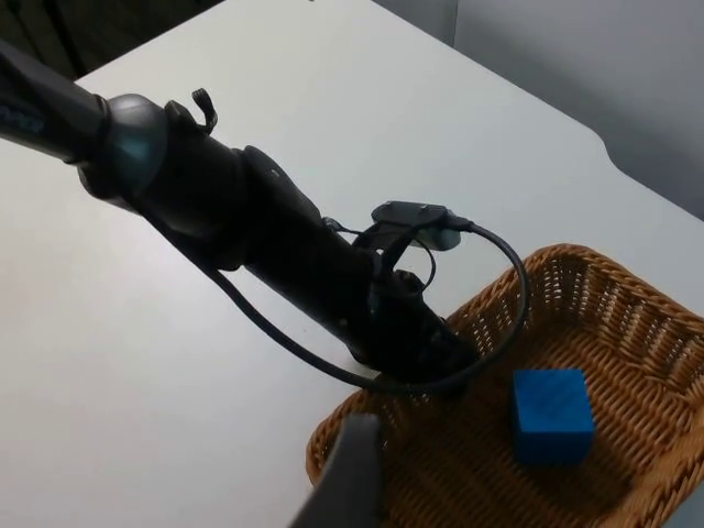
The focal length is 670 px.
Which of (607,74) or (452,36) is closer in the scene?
(607,74)

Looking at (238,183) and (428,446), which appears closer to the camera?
(238,183)

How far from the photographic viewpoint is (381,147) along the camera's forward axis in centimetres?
70.8

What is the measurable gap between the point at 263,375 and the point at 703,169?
487mm

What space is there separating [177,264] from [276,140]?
18.1cm

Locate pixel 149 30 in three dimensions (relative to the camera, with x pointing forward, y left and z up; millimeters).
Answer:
(2128, 634, 797)

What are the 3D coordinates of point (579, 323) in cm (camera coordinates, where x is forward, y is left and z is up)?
(57.0, -19.3, -3.4)

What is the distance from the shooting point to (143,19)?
2164mm

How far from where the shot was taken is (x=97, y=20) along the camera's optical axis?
2174 mm

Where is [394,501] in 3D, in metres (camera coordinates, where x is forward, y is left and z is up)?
(0.494, -0.032, -0.160)

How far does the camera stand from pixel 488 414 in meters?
0.529

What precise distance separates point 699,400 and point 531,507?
155 mm

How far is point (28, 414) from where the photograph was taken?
1.814 ft

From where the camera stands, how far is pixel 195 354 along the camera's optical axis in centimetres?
57.8

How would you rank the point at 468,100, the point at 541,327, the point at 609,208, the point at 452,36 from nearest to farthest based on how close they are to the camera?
the point at 541,327 → the point at 609,208 → the point at 468,100 → the point at 452,36

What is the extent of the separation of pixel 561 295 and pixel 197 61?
50.9 cm

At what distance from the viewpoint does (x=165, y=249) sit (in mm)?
644

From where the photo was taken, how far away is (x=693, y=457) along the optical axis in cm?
42.5

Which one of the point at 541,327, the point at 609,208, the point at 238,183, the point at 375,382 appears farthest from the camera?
the point at 609,208

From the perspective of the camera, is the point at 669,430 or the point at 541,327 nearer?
the point at 669,430

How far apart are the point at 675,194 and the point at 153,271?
1.802 ft

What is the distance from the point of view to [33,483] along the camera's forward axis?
0.520 m

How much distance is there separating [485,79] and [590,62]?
0.363 feet
